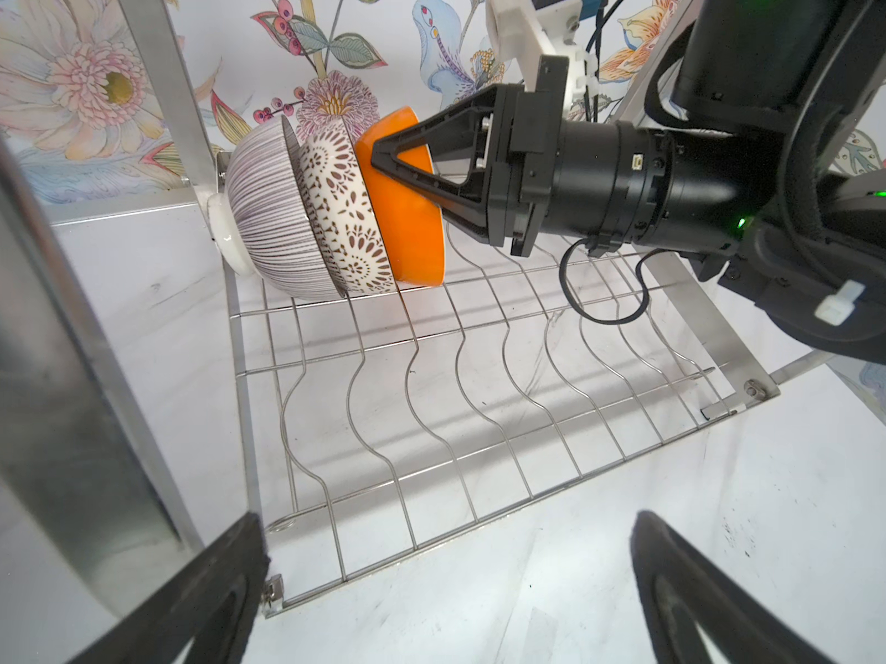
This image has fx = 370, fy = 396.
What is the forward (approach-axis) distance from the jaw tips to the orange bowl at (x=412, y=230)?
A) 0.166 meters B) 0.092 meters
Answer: A
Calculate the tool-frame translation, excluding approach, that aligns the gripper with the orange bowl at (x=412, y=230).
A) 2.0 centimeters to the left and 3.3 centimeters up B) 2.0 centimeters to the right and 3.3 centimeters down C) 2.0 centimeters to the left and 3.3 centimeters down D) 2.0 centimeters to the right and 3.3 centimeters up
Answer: A
